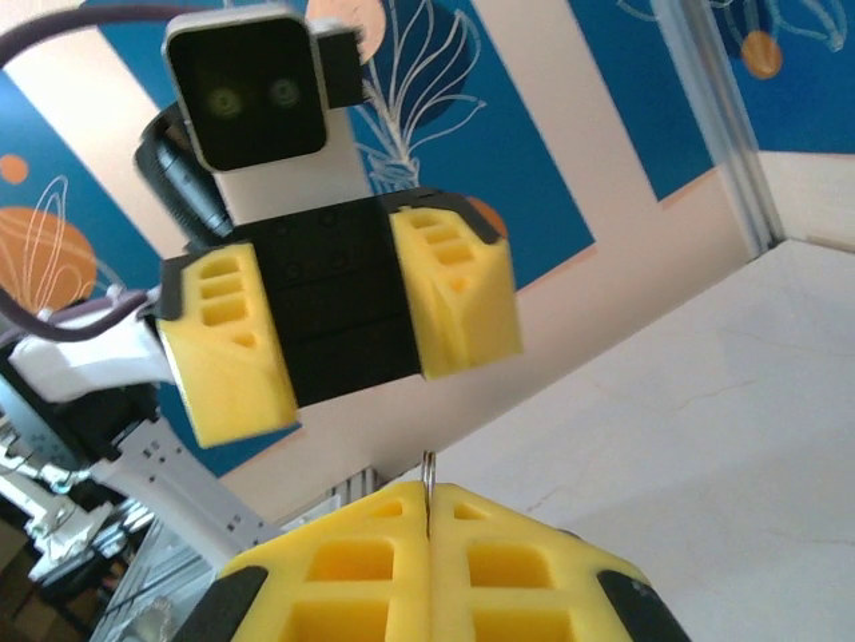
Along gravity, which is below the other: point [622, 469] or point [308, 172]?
point [622, 469]

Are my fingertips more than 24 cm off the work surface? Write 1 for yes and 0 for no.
1

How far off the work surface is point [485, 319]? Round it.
39 cm

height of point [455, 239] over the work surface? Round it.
40 cm

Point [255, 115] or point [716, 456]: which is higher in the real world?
point [255, 115]

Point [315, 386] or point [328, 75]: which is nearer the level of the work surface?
point [315, 386]

